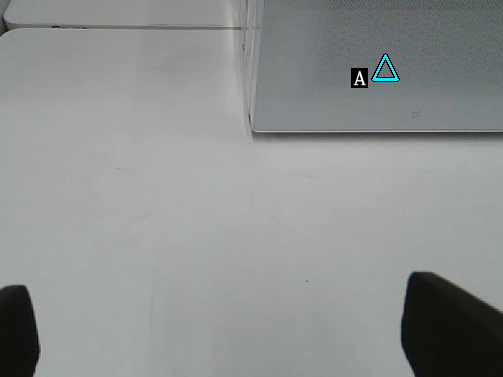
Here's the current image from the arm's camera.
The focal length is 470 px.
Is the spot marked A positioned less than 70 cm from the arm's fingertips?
yes
